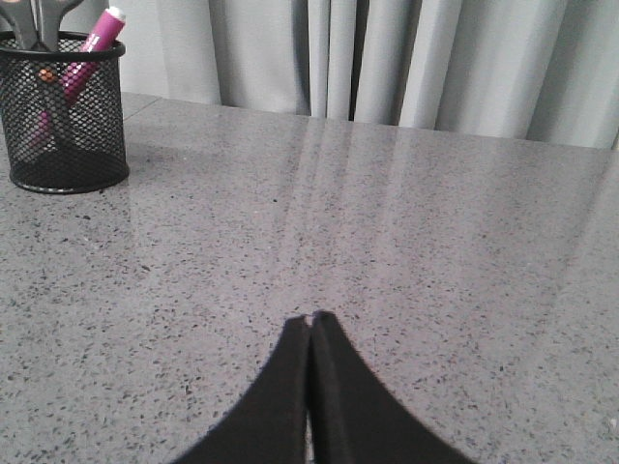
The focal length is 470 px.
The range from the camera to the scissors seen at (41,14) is 0.350 meters.
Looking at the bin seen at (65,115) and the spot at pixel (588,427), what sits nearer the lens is the spot at pixel (588,427).
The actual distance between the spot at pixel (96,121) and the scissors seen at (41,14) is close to 0.099 meters.
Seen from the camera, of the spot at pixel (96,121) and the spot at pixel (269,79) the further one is the spot at pixel (269,79).
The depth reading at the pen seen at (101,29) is 0.342 meters.
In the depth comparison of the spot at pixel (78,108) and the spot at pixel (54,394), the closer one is the spot at pixel (54,394).
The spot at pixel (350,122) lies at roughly 0.581 meters from the camera.
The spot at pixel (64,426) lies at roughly 0.175 meters from the camera.
